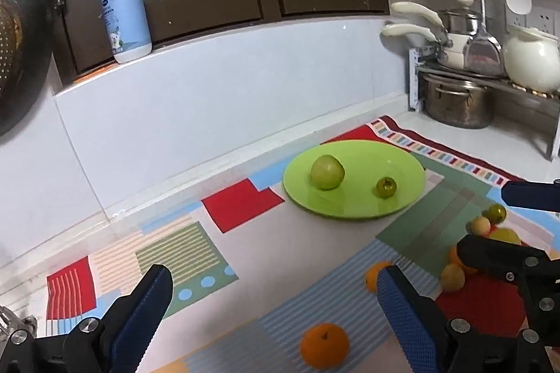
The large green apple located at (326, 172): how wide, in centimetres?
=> About 5.0 cm, judging by the image.
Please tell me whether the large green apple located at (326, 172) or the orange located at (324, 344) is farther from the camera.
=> The large green apple is farther.
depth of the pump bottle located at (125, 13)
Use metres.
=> It's 0.281 m away.
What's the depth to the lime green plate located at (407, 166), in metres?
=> Looks like 0.415 m.
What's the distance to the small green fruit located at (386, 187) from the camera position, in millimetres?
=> Depth: 364 mm.
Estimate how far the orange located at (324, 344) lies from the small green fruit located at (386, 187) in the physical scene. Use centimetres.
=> 24.1 cm or so.
